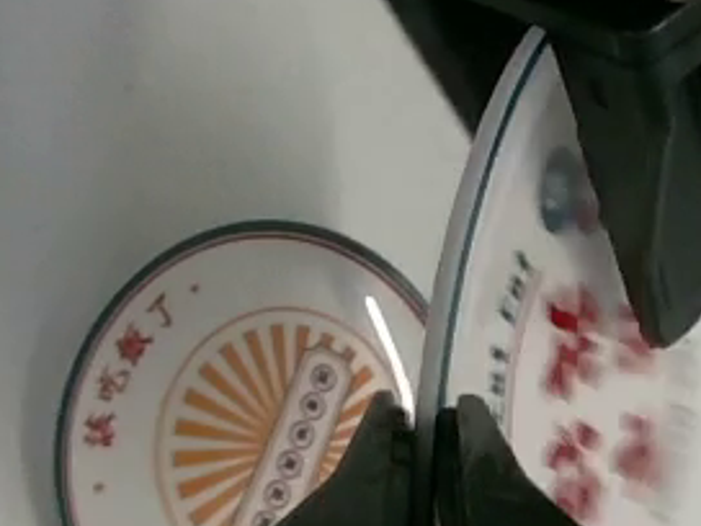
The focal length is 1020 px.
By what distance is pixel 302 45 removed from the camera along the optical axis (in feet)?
1.442

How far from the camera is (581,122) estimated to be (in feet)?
0.511

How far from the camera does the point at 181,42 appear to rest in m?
0.409

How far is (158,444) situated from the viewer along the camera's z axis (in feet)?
1.241

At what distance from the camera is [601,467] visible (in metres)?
0.185

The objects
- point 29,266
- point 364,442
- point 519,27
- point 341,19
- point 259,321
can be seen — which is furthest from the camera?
point 341,19

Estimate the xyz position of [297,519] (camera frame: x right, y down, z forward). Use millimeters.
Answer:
(-5, 25, 98)

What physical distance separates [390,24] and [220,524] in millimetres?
233

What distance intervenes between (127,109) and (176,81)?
0.024 metres

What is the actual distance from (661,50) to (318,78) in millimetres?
319

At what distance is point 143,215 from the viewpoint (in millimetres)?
390

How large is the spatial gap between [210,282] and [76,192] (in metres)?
0.060

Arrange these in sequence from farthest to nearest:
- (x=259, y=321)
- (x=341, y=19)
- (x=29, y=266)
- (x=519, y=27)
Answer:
1. (x=341, y=19)
2. (x=259, y=321)
3. (x=29, y=266)
4. (x=519, y=27)

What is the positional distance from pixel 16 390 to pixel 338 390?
12.7 cm

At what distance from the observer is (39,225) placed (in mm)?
369

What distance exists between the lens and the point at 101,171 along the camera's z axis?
0.384m

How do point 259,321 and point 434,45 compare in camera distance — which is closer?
point 434,45

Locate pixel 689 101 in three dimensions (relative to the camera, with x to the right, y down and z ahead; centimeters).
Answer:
(5.4, -2.6, 15.8)

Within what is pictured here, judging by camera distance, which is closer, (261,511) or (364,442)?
(364,442)

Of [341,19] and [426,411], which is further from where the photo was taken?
[341,19]

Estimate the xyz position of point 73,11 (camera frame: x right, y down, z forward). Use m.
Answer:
(-0.103, -0.094, 0.387)

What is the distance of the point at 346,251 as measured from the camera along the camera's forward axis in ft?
1.415

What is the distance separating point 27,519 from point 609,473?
0.234 metres
